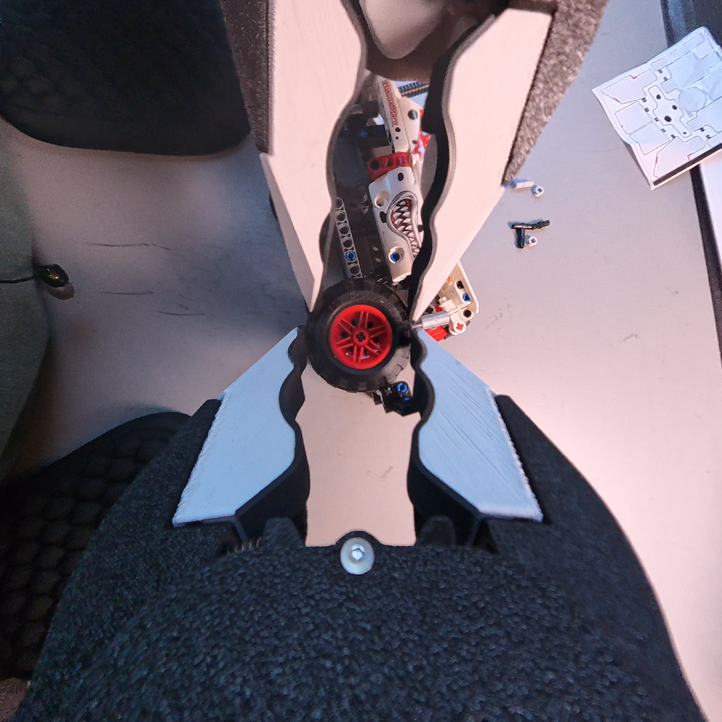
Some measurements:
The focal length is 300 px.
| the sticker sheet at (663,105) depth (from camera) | 0.28 m |
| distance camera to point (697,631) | 0.26 m |
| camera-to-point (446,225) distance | 0.11 m |
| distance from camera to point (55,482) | 0.20 m |
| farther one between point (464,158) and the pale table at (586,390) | the pale table at (586,390) |
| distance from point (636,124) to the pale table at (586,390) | 0.25 m |
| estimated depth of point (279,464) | 0.07 m |
